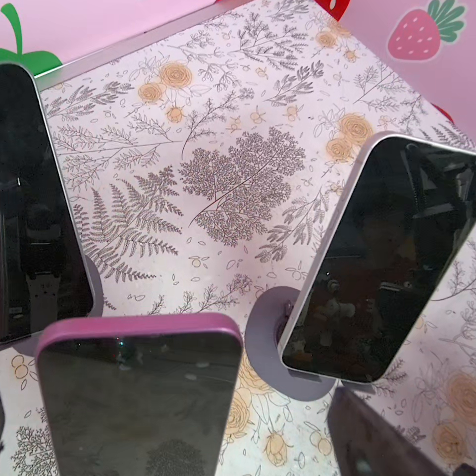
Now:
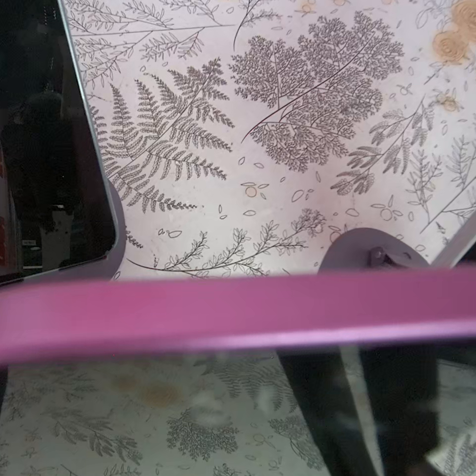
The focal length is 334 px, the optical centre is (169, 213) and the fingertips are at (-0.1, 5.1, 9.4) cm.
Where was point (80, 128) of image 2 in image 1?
[66, 221]
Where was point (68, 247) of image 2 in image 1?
[56, 311]
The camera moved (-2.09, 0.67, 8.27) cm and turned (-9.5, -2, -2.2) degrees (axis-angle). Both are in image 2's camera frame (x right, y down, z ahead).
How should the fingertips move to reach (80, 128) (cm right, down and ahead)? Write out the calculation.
Same point in image 1: (66, 221)
Lens distortion: small, but non-square pixels can throw off triangulation
Depth ≈ 12.1 cm
Right of the camera ≈ -3.2 cm
Down from the camera ≈ -2.9 cm
Offset = (right, down, depth) - fingertips = (-3.2, -2.9, 12.1) - (-0.1, 5.1, 9.4) = (-3.1, -8.0, 2.7) cm
Would the fingertips close on that exact spot? no
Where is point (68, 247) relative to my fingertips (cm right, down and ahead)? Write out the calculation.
Same point in image 1: (56, 311)
Lens distortion: small
Without the rotation = (56, 311) rotated by (9.5, 2, 2.2) degrees = (70, 248)
Disparity in x = 70 - 68 = 2 px, too small to triangulate
Depth ≈ 13.9 cm
Right of the camera = (x - centre x) · depth / focal length = (68 - 169) · 13.9 / 334 = -4.2 cm
Down from the camera = (y - centre y) · depth / focal length = (247 - 213) · 13.9 / 334 = 1.4 cm
Offset = (right, down, depth) - fingertips = (-4.2, 1.4, 13.9) - (-0.1, 5.1, 9.4) = (-4.1, -3.7, 4.5) cm
Would the fingertips close on that exact spot? no
